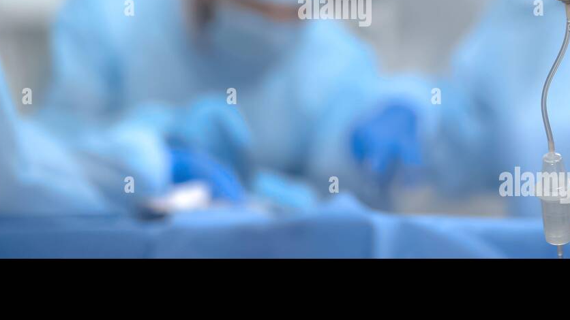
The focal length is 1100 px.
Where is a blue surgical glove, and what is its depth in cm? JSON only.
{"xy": [388, 143], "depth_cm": 171.6}
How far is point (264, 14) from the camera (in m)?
1.830
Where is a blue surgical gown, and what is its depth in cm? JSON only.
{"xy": [181, 70], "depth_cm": 190.6}
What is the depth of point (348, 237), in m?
1.233
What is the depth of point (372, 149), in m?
1.714
